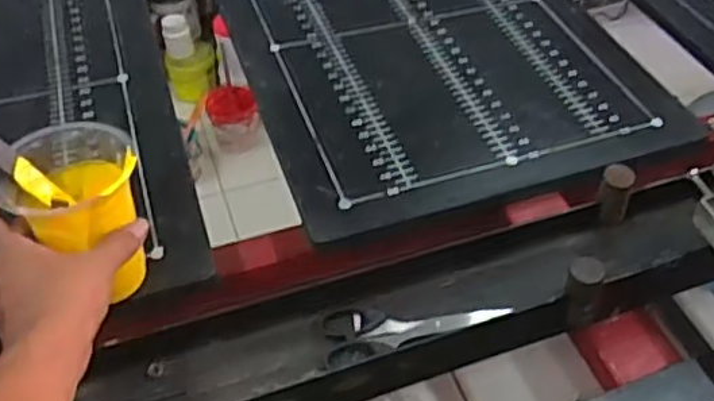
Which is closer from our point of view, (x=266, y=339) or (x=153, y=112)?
(x=266, y=339)

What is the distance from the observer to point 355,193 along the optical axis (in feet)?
2.20

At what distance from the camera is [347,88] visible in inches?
30.57

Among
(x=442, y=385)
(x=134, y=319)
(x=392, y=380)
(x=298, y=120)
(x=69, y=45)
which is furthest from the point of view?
(x=442, y=385)

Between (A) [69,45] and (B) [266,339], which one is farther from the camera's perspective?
(A) [69,45]

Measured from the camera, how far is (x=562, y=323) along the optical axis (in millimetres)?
546

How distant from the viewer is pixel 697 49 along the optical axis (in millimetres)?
839

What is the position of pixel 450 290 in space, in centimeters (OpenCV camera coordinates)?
(7.4, 7.1, 59.8)

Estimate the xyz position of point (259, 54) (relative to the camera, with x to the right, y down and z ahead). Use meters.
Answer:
(-0.103, -0.157, 0.823)

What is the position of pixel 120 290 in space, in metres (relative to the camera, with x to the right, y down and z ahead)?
(-0.174, 0.067, 0.587)

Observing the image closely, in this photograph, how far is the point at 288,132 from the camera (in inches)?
28.72

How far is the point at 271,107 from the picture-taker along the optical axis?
0.76 meters

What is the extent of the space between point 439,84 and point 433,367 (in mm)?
359

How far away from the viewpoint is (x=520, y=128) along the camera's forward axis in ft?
2.38

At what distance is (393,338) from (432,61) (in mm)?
363

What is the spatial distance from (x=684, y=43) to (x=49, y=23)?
2.384 ft

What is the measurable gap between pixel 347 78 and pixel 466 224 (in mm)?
225

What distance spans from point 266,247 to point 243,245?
2.1 centimetres

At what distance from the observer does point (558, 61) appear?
804mm

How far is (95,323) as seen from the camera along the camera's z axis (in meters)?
0.46

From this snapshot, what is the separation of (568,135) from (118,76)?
0.46 meters

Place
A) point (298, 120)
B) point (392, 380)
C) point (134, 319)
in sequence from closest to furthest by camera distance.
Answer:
point (392, 380) < point (134, 319) < point (298, 120)
